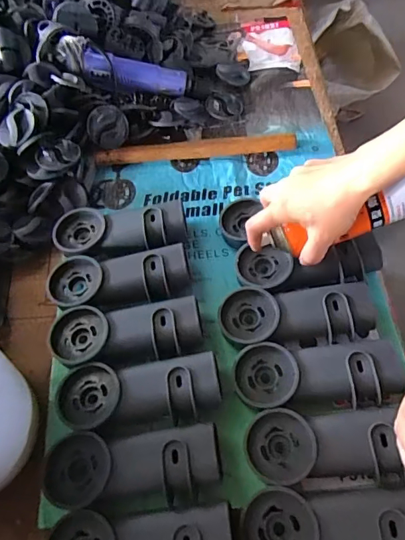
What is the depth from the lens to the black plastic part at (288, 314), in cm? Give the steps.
Edges: (219, 317), (375, 310)
Physical size parallel to the image plane ≈ 17.2 cm
Size in pixels = sqrt((375 - 219)^2 + (317 - 310)^2) = 156 px
Focal length ≈ 430 px
Distance from the camera = focal length * physical size / size in pixels = 430 * 17.2 / 156 = 47.4 cm
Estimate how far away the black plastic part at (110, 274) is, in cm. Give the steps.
Edges: (47, 287), (188, 270)
Physical size parallel to the image plane ≈ 16.6 cm
Size in pixels = sqrt((188 - 47)^2 + (287 - 270)^2) = 142 px
Distance from the camera = focal length * physical size / size in pixels = 430 * 16.6 / 142 = 50.3 cm
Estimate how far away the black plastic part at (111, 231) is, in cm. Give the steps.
Edges: (52, 234), (185, 223)
Physical size parallel to the image plane ≈ 16.8 cm
Size in pixels = sqrt((185 - 52)^2 + (234 - 223)^2) = 133 px
Distance from the camera = focal length * physical size / size in pixels = 430 * 16.8 / 133 = 54.3 cm
